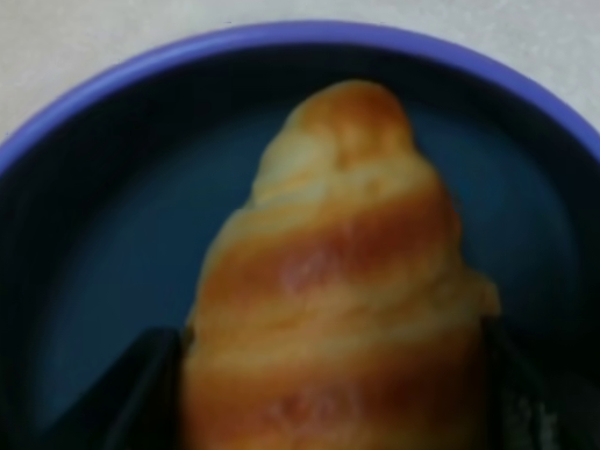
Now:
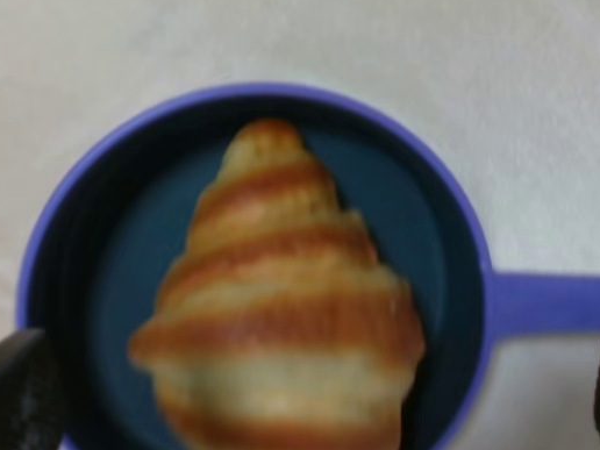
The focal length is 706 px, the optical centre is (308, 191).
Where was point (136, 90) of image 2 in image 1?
[137, 12]
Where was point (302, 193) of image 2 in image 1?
[421, 262]
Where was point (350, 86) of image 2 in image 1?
[482, 45]
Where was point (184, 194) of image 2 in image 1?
[198, 191]
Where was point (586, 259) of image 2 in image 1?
out of view
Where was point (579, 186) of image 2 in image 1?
out of view
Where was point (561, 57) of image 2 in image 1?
out of view
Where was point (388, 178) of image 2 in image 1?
[521, 199]
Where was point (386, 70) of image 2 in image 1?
[544, 25]
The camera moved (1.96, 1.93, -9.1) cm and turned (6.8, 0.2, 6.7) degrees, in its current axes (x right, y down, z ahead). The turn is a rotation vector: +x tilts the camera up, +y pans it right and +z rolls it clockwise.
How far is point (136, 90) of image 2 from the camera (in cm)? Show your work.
In image 1: (137, 12)
Lens distortion: small
Corrected for the turn = (137, 12) rotated by (-6.8, -0.2, -6.7) degrees = (123, 119)
Parallax in y = 119 - 90 = 29 px
Pixels from centre = 119 - 191 = -72 px
Depth = (focal length * move down - pixels from centre * move ahead) / parallax = (706 * 1.93 - (-72) * (-9.1)) / 29 = (1362.58 - 655.2) / 29 = 707.38 / 29 = 24.4 cm
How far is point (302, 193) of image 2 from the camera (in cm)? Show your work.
In image 1: (421, 262)
Lens distortion: small
Corrected for the turn = (421, 262) rotated by (-6.8, -0.2, -6.7) degrees = (433, 334)
Parallax in y = 334 - 193 = 141 px
Pixels from centre = 334 - 191 = 143 px
Depth = (focal length * move down - pixels from centre * move ahead) / parallax = (706 * 1.93 - 143 * (-9.1)) / 141 = (1362.58 - (-1301.3)) / 141 = 2663.88 / 141 = 18.9 cm
